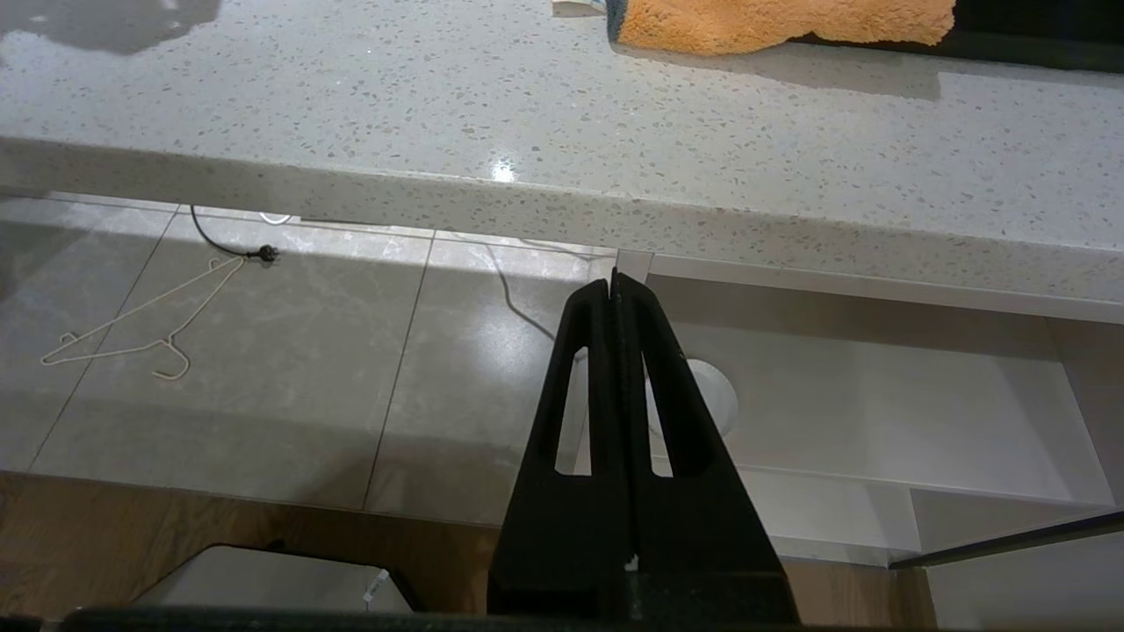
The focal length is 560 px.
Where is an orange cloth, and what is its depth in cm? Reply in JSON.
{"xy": [704, 27], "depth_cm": 29.1}
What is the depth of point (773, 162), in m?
0.27
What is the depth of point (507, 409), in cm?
115.3
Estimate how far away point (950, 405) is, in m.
0.59
